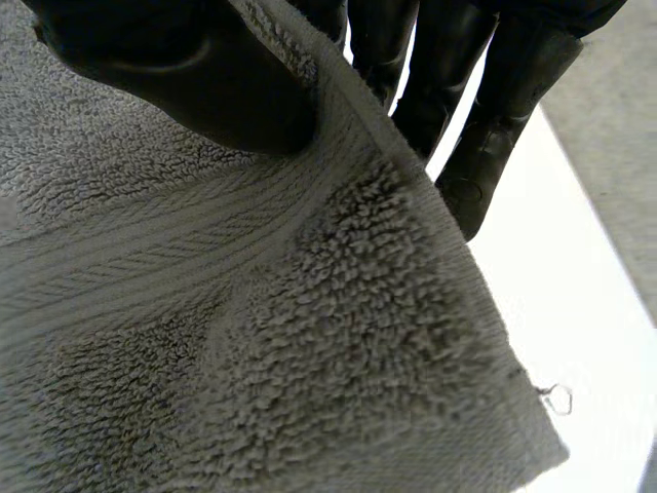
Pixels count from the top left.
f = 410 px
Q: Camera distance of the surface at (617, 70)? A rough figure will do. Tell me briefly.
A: Depth: 497 mm.
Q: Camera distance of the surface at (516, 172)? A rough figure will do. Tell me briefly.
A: Depth: 467 mm.
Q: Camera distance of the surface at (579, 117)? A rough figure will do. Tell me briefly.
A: Depth: 540 mm.
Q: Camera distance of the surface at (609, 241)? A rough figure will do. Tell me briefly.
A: Depth: 544 mm.
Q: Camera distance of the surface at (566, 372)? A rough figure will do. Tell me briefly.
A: Depth: 393 mm.
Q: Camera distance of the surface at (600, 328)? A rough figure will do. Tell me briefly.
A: Depth: 455 mm.
